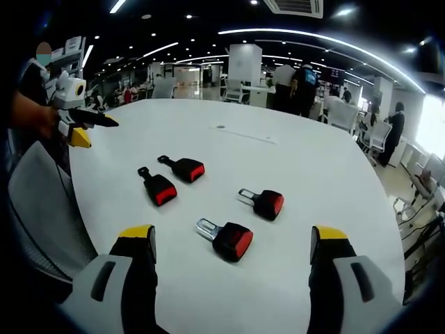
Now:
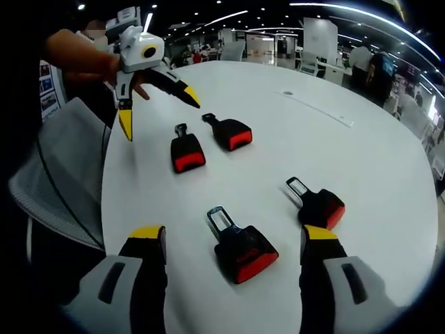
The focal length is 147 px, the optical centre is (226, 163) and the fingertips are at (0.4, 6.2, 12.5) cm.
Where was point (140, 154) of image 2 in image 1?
[113, 196]
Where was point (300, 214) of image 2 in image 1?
[254, 209]
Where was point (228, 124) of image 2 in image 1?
[184, 163]
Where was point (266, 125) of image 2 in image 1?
[210, 158]
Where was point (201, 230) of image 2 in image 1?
[195, 237]
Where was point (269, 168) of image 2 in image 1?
[223, 188]
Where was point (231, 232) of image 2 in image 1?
[218, 230]
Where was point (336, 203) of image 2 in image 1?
[275, 196]
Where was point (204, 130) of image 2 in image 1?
[166, 170]
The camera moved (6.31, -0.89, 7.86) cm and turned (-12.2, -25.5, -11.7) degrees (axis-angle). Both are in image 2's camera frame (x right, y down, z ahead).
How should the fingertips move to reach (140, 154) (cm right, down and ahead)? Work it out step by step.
Match in image 1: (113, 196)
Lens distortion: too large to triangulate
Estimated depth ≈ 28.1 cm
Right of the camera ≈ -18.6 cm
Down from the camera ≈ -2.0 cm
From the fingertips = (right, down, depth) - fingertips = (-18.6, -2.0, 28.1) - (0.4, 6.2, 12.5) = (-19.0, -8.2, 15.6) cm
Between the fingers? no
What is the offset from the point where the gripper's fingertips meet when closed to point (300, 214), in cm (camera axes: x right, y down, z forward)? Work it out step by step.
Match in image 1: (254, 209)
Lens distortion: too large to triangulate
Estimated depth ≈ 15.1 cm
Right of the camera ≈ 8.8 cm
Down from the camera ≈ 6.0 cm
From the fingertips = (right, down, depth) - fingertips = (8.8, 6.0, 15.1) - (0.4, 6.2, 12.5) = (8.4, -0.2, 2.6) cm
Between the fingers? no
